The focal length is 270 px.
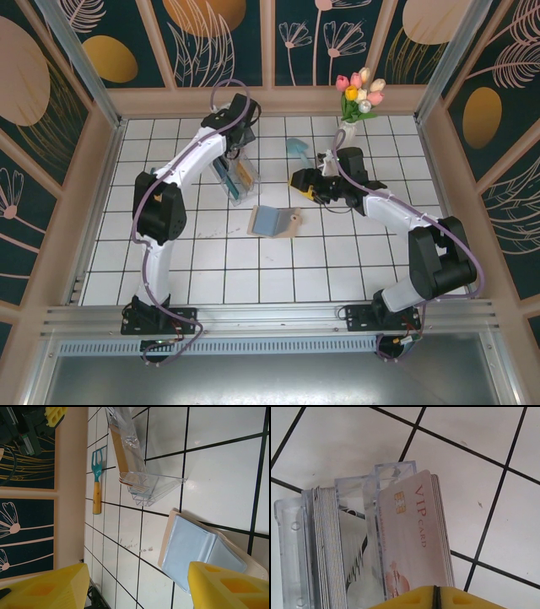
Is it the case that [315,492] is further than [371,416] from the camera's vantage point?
No

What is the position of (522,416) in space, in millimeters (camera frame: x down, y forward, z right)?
(-99, 276, 126)

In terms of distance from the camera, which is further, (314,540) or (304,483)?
(304,483)

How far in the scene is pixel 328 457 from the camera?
24.8 centimetres

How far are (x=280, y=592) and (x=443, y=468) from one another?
0.578 feet

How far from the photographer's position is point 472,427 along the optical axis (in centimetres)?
26.7

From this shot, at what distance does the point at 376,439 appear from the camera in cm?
25.5

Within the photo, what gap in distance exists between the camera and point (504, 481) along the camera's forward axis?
26.2cm

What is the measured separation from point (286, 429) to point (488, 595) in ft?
0.77

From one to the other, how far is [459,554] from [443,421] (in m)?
0.13

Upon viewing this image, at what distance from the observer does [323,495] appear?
16.7 centimetres

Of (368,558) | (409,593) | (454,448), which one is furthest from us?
(454,448)

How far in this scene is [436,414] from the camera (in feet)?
0.87

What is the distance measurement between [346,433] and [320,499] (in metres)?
0.11

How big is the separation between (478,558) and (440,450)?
10.9 centimetres

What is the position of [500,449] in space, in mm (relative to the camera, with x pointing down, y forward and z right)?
(-60, 267, 97)

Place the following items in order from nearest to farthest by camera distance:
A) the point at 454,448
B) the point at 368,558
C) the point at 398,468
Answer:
the point at 398,468 → the point at 368,558 → the point at 454,448

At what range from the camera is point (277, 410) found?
250mm

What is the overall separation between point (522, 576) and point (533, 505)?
0.07 m

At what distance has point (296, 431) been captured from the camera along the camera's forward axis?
248 millimetres

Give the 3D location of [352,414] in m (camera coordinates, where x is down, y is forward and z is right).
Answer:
(-0.087, 0.256, -0.049)

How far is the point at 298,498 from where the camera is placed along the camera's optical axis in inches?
9.42

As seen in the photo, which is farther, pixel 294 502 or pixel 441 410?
pixel 441 410
